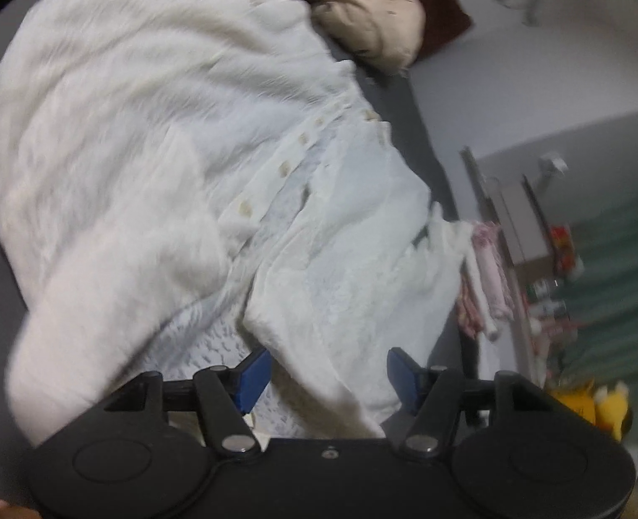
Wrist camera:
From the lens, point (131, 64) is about 13 centimeters away.
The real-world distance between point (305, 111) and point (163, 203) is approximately 24 centimeters.
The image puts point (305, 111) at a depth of 32 centimeters.
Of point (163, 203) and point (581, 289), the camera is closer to point (163, 203).
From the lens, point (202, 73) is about 18 centimeters away.
